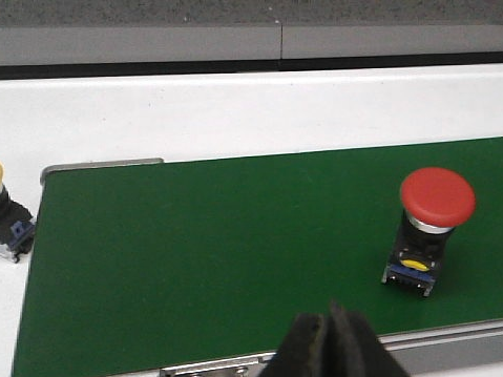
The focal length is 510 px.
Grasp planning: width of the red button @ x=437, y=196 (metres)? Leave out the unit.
0.035
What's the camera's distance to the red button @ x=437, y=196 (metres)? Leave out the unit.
0.253
